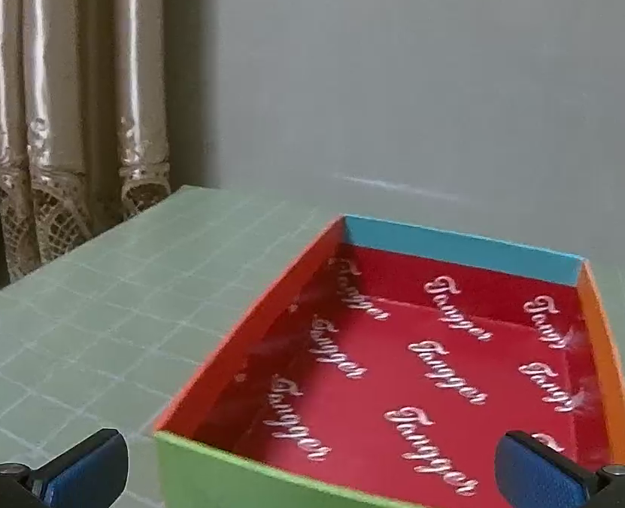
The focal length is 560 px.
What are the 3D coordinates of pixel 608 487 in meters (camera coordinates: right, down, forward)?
(0.053, 0.040, 0.083)

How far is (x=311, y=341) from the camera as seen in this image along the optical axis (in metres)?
0.329

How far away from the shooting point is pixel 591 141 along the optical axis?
1.622 ft

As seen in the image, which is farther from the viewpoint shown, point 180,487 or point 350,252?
point 350,252

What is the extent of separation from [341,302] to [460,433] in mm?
140

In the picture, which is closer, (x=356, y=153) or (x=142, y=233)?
(x=142, y=233)

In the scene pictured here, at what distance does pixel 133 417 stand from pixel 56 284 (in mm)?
175

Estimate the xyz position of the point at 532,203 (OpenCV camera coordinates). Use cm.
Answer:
(22.3, -5.4, 53.9)

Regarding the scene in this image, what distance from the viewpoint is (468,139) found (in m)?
0.546

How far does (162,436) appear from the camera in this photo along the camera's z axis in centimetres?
16.8

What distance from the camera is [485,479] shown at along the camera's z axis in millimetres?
229

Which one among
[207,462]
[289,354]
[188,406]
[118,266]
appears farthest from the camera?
[118,266]

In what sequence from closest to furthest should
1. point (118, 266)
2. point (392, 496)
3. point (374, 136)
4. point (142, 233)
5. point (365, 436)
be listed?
point (392, 496) < point (365, 436) < point (118, 266) < point (142, 233) < point (374, 136)

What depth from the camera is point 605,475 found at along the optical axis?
0.091m

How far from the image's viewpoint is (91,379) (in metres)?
0.287

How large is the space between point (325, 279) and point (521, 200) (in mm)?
288

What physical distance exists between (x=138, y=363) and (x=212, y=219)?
0.801ft

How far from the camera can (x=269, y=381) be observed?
27.7cm

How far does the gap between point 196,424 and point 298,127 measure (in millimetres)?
469

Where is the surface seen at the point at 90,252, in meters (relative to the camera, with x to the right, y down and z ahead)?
(-0.187, -0.003, 0.447)

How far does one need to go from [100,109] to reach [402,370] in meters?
0.481

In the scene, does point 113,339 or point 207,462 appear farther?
point 113,339

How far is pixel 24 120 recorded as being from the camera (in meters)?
0.558
